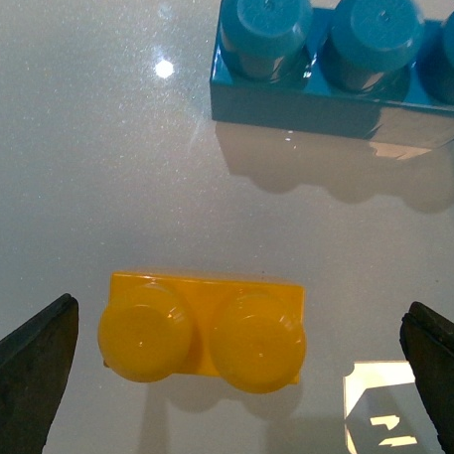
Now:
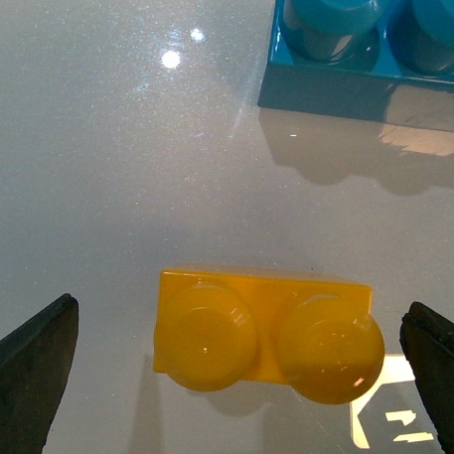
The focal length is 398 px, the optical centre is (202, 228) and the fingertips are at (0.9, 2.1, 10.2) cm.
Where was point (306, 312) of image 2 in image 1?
[236, 310]
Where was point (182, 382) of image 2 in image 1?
[123, 375]
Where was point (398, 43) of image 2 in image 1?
[326, 64]
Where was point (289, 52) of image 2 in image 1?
[228, 72]
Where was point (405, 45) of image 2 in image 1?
[332, 66]
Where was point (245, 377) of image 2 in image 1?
[182, 370]
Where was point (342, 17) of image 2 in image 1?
[269, 42]
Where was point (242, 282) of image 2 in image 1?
[185, 283]
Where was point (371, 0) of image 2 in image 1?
[293, 27]
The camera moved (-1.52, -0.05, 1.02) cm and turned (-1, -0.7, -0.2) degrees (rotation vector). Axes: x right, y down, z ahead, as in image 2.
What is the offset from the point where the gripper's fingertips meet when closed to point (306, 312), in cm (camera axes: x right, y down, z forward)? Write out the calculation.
Same point in image 1: (236, 310)
Lens distortion: small
Without the rotation = (236, 310) rotated by (1, 0.7, 0.2) degrees = (241, 303)
Parallax in x = 241 - 306 = -65 px
Pixels from centre = 241 - 202 = 39 px
Depth = (focal length · move right - pixels from centre · move ahead) / parallax = (398 · (-1.52) - 39 · 1.02) / (-65) = (-604.96 - 39.78) / (-65) = -644.74 / (-65) = 9.9 cm
Right of the camera = (x - centre x) · depth / focal length = (306 - 202) · 9.9 / 398 = 2.6 cm
Down from the camera = (y - centre y) · depth / focal length = (312 - 228) · 9.9 / 398 = 2.1 cm
Offset = (right, down, depth) - fingertips = (2.6, 2.1, 9.9) - (0.9, 2.1, 10.2) = (1.7, 0.0, -0.3) cm
Between the fingers? yes
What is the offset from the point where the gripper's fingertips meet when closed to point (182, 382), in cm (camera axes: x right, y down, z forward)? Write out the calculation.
Same point in image 1: (123, 375)
Lens distortion: small
Without the rotation = (123, 375) rotated by (1, 0.7, 0.2) degrees = (128, 367)
Parallax in x = 128 - 182 = -54 px
Pixels from centre = 128 - 202 = -74 px
Depth = (focal length · move right - pixels from centre · move ahead) / parallax = (398 · (-1.52) - (-74) · 1.02) / (-54) = (-604.96 - (-75.48)) / (-54) = -529.48 / (-54) = 9.8 cm
Right of the camera = (x - centre x) · depth / focal length = (182 - 202) · 9.8 / 398 = -0.5 cm
Down from the camera = (y - centre y) · depth / focal length = (382 - 228) · 9.8 / 398 = 3.8 cm
Offset = (right, down, depth) - fingertips = (-0.5, 3.8, 9.8) - (0.9, 2.1, 10.2) = (-1.4, 1.7, -0.4) cm
Between the fingers? maybe
